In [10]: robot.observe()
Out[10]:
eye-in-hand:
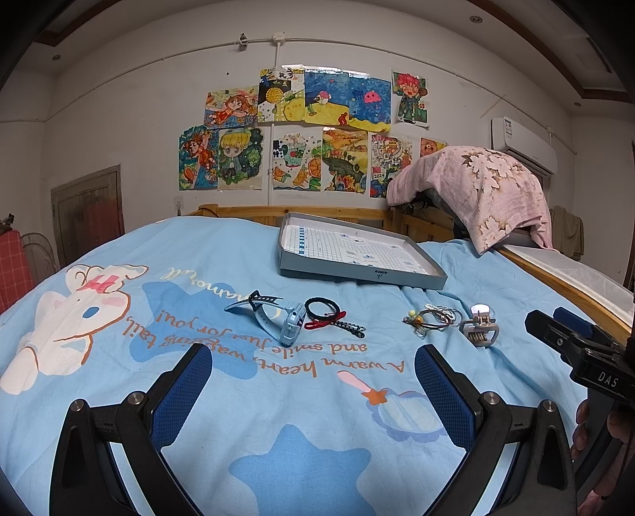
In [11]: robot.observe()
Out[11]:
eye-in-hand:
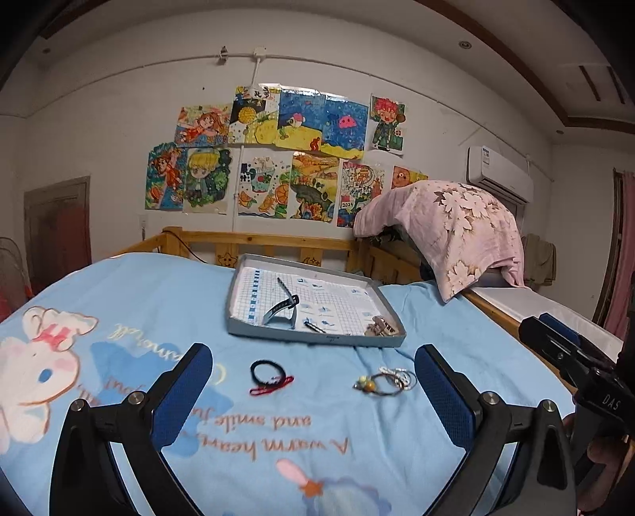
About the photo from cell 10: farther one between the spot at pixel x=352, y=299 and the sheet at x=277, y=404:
The spot at pixel x=352, y=299
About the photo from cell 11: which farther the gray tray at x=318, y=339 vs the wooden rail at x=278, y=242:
The wooden rail
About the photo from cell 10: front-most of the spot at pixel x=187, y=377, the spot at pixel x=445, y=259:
The spot at pixel x=187, y=377
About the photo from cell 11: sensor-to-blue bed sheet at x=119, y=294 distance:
335 millimeters
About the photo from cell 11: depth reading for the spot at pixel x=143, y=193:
1047 millimeters
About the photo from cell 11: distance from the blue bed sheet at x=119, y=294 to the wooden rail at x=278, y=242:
942 millimeters
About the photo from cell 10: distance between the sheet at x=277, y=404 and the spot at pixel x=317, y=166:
1238 millimeters
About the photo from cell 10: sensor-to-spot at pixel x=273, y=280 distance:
416 millimeters
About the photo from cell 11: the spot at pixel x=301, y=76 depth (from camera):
1007 millimeters
